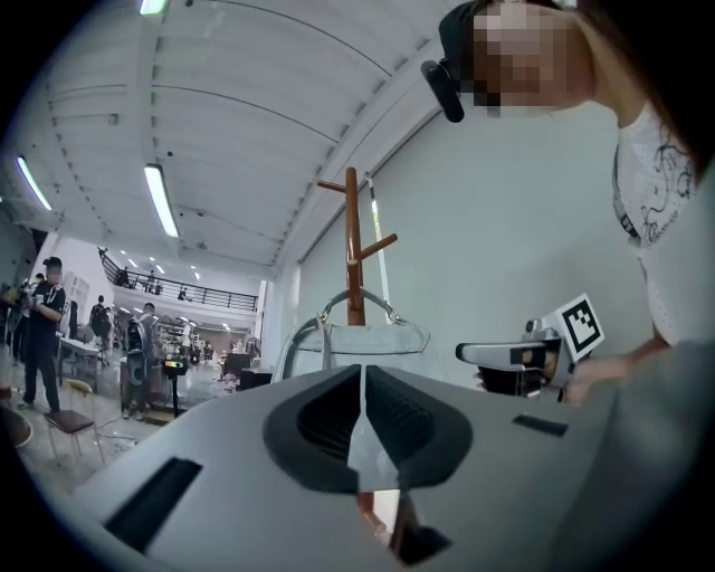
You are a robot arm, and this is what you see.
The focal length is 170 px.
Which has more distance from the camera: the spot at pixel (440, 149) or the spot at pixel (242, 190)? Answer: I think the spot at pixel (242, 190).
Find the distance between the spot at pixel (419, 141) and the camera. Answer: Estimated at 92.8 centimeters.
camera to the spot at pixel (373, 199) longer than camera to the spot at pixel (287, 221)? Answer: no
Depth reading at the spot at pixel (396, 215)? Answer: It's 102.4 centimeters away.
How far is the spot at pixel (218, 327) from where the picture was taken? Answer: Its depth is about 751.1 centimeters.
